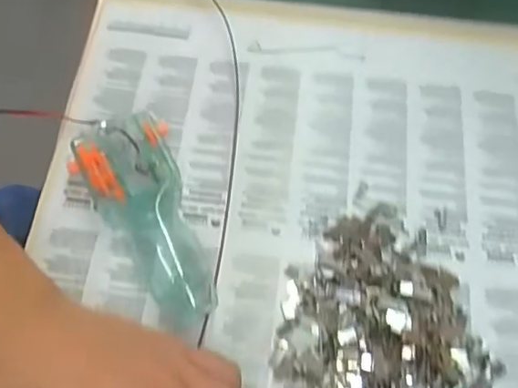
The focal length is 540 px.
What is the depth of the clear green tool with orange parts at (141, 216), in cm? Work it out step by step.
Edges: (97, 121), (211, 311)
Physical span ≈ 12.4 cm
Span in the image = √((211 − 97)² + (311 − 121)²) = 222 px
Distance = focal length × physical span / span in the image = 540 × 12.4 / 222 = 30.2 cm
